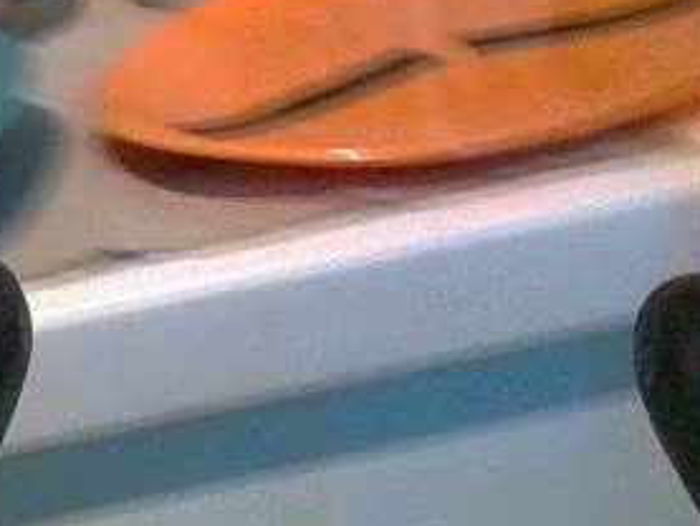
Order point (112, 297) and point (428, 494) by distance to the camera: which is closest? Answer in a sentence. Point (112, 297) is closer to the camera.
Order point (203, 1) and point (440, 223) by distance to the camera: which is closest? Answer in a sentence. Point (440, 223) is closer to the camera.
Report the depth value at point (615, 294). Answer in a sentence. The depth is 10.1 inches.
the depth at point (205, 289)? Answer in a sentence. Its depth is about 9.3 inches.
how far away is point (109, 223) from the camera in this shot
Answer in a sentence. Its depth is about 10.5 inches.
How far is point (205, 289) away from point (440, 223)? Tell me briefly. Around 2.3 inches.
